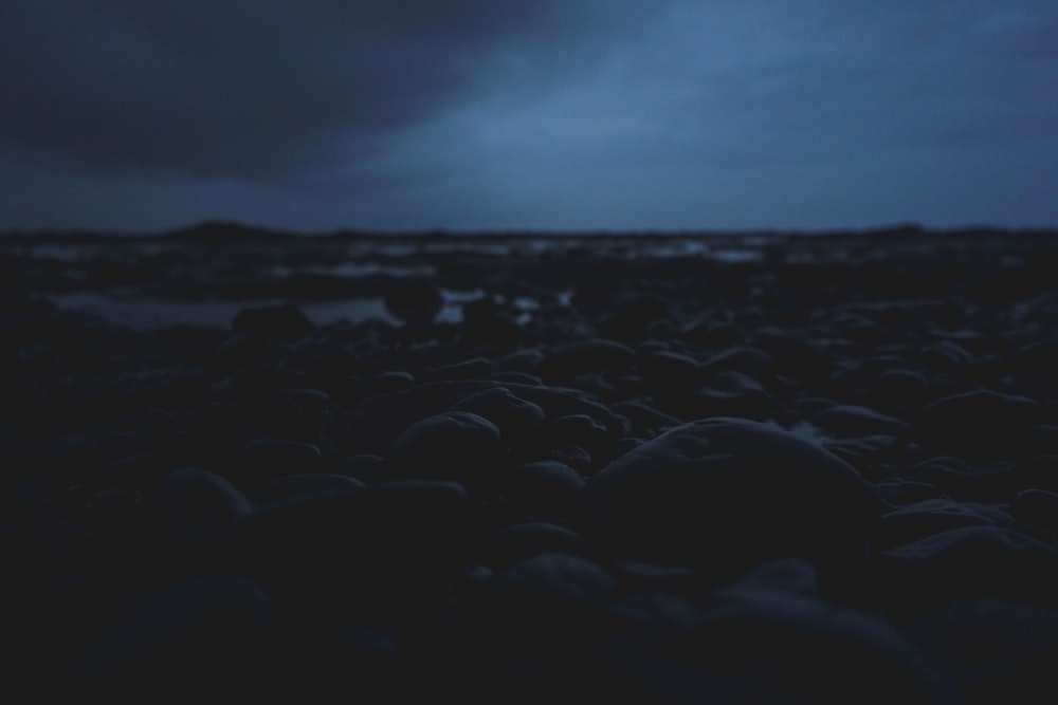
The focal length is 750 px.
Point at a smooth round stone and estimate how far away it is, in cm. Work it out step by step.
Location: (726, 496)
Opposite edges: (582, 500), (874, 494)
Span in pixels = sqrt((874 - 582)^2 + (500 - 494)^2) = 292 px
Actual span ≈ 23.0 cm
Depth = focal length * actual span / span in pixels = 750 * 23.0 / 292 = 59.1 cm
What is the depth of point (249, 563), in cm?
48.4
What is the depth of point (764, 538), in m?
0.562
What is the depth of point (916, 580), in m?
0.517
